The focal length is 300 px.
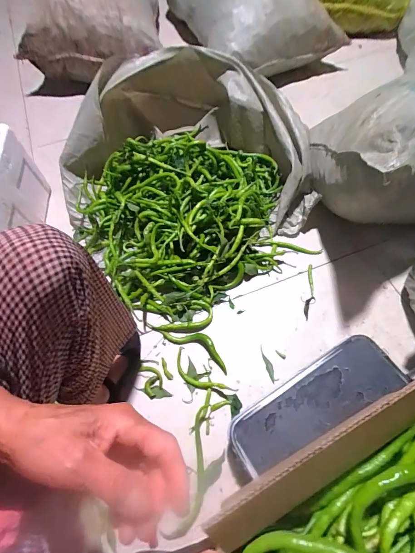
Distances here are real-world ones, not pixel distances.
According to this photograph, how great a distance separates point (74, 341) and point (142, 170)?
2.081 feet

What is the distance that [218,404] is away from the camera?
642mm

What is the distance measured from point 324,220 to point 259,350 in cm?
40.0

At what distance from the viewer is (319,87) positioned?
1199 mm

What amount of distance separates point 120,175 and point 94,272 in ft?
1.80

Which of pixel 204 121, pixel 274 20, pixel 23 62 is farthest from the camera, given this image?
pixel 23 62

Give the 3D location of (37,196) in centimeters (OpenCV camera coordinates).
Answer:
(-52.7, -24.6, 93.1)

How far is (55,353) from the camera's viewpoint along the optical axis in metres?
0.36

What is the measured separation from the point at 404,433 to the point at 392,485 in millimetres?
59

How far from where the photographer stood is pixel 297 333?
27.93 inches

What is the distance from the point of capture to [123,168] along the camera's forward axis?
867 mm

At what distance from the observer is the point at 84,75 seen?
45.21 inches

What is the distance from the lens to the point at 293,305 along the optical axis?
2.444 feet

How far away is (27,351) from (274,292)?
1.883 feet

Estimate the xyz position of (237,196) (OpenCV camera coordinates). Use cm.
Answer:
(7.5, -20.3, 76.4)

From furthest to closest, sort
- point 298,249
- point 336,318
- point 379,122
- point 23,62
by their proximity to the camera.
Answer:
1. point 23,62
2. point 298,249
3. point 336,318
4. point 379,122

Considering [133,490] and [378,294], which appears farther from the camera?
[378,294]

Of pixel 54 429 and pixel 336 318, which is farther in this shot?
pixel 336 318

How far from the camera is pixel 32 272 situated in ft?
0.98

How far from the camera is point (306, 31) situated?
106.5 cm

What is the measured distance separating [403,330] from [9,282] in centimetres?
77.9

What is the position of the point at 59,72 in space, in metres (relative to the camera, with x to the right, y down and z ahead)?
(-0.578, -0.795, 1.175)
